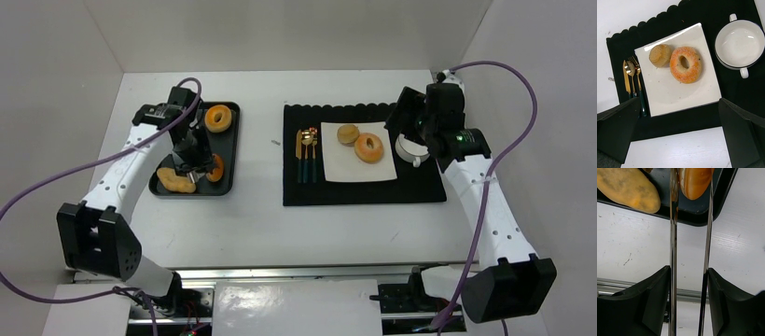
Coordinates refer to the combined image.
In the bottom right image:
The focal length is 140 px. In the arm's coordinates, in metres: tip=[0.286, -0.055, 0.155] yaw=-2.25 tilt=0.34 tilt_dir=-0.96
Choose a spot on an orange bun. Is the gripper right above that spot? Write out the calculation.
Orange bun: at (694, 180)
Where the gripper would land: (684, 223)
Offset right in the image ≈ 0.014 m
Offset up in the image ≈ 0.080 m
Image right, in the arm's axes = (cos(yaw), sin(yaw)) = (cos(-2.25), sin(-2.25)) = (-0.628, -0.778)
Image up, in the arm's axes = (-sin(yaw), cos(yaw)) = (0.778, -0.628)
Move = offset right · image right + offset up · image up = 0.014 · (-0.628, -0.778) + 0.080 · (0.778, -0.628) = (0.053, -0.061) m
New position = tip + move = (0.286, -0.055) + (0.053, -0.061) = (0.339, -0.116) m
Distance to move = √(0.053² + (-0.061)²) = 0.081 m
Lined up (within 0.02 m)? 0.081 ≥ 0.02, so no
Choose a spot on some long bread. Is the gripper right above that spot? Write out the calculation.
Long bread: at (623, 189)
Where the gripper would land: (684, 223)
Offset right in the image ≈ -0.084 m
Offset up in the image ≈ 0.069 m
Image right, in the arm's axes = (cos(yaw), sin(yaw)) = (cos(-2.25), sin(-2.25)) = (-0.628, -0.778)
Image up, in the arm's axes = (-sin(yaw), cos(yaw)) = (0.778, -0.628)
Move = offset right · image right + offset up · image up = -0.084 · (-0.628, -0.778) + 0.069 · (0.778, -0.628) = (0.106, 0.022) m
New position = tip + move = (0.286, -0.055) + (0.106, 0.022) = (0.392, -0.033) m
Distance to move = √(0.106² + 0.022²) = 0.108 m
Lined up (within 0.02 m)? 0.108 ≥ 0.02, so no
